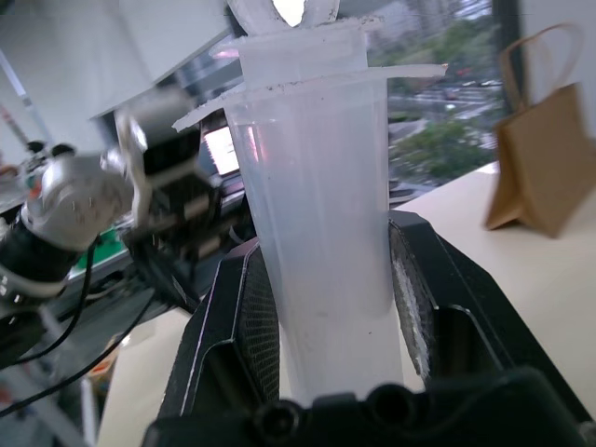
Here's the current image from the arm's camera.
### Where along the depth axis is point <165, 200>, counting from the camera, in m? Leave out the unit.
0.23

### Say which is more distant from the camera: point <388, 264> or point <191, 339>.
point <388, 264>

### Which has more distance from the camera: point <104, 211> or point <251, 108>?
point <104, 211>

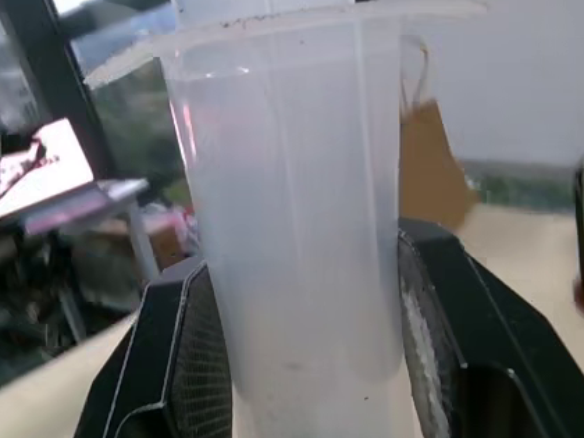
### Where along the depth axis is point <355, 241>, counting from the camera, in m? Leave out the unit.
0.08

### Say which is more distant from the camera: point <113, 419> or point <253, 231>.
point <253, 231>

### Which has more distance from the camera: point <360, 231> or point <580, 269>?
point <580, 269>

